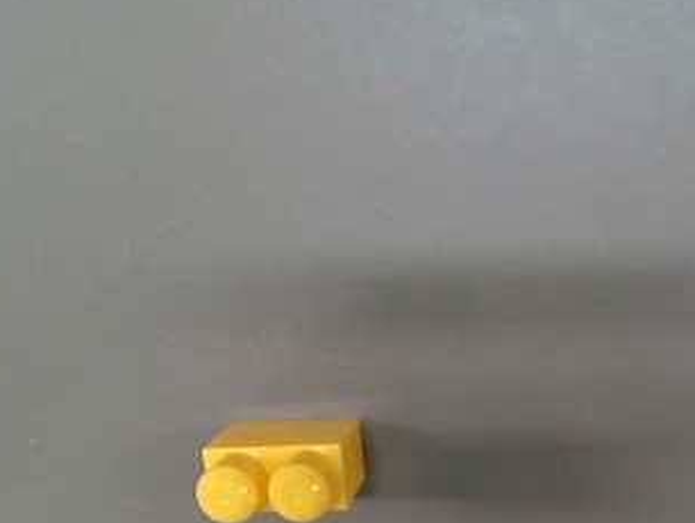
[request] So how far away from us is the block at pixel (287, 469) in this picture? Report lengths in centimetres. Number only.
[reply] 37.1
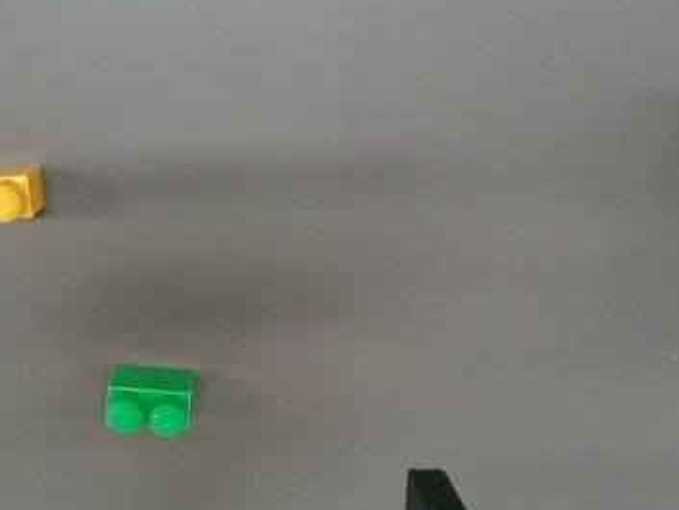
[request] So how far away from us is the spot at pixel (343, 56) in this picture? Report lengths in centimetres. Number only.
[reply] 52.9
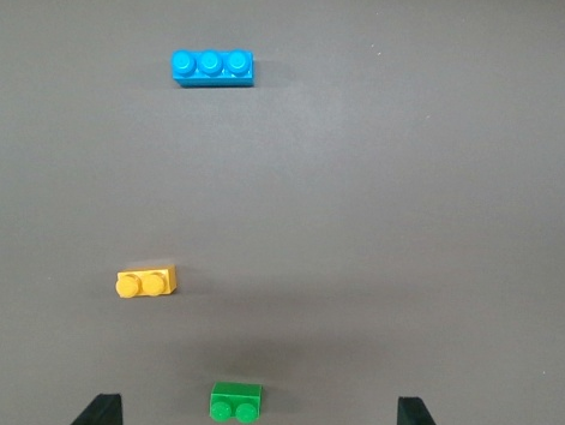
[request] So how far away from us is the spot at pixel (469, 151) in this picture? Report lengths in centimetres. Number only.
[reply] 60.2
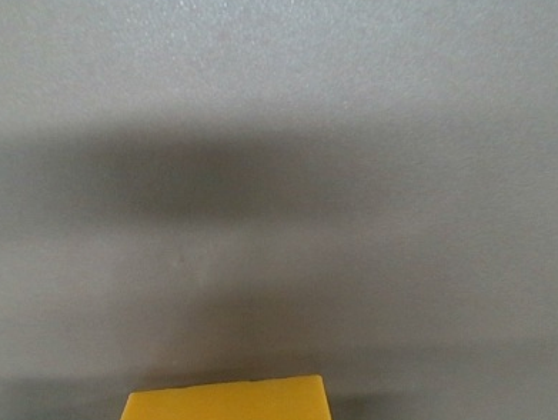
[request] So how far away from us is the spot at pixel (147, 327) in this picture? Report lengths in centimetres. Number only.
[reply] 16.7
